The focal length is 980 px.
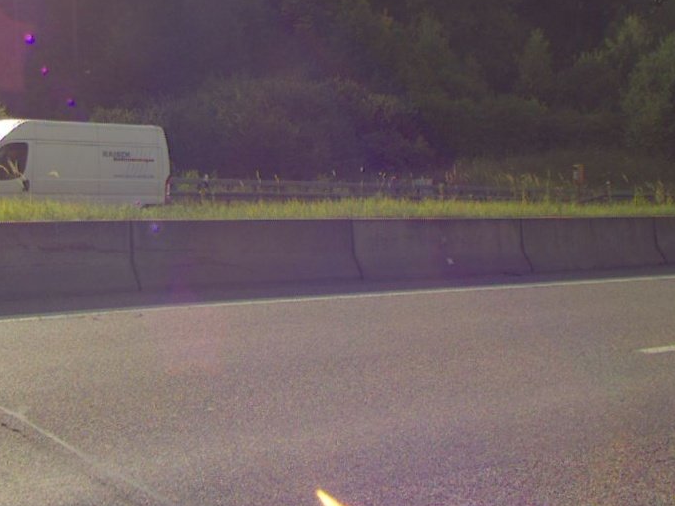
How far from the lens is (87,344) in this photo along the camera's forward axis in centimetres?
792

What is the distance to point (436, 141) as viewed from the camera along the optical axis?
63.5 metres

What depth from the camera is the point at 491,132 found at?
65562mm

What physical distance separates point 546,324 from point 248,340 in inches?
127

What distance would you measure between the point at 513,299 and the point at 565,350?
127 inches

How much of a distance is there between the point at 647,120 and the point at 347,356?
198 feet

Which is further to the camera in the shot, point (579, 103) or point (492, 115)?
point (579, 103)

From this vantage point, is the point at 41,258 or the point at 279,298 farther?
the point at 279,298

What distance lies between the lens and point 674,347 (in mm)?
9334

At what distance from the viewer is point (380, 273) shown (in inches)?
548

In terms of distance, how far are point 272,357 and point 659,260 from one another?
11945 mm

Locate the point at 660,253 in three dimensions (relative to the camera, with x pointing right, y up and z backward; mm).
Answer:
(5360, 42, -18609)

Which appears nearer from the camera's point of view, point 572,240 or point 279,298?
point 279,298

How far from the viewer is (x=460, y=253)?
15.3 metres

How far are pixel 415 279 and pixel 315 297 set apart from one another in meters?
2.60

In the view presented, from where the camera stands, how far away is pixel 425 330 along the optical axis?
9541 millimetres

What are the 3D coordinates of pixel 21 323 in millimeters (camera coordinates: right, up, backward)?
(-2861, -648, -8676)

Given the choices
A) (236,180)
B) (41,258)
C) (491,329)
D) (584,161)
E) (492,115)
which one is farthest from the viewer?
(492,115)

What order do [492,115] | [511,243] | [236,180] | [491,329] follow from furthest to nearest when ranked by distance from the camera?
[492,115]
[236,180]
[511,243]
[491,329]

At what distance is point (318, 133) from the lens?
5778 centimetres

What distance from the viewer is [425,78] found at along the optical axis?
254ft

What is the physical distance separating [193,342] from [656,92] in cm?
6089

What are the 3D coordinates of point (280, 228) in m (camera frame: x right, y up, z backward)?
(-0.76, 0.31, -12.95)
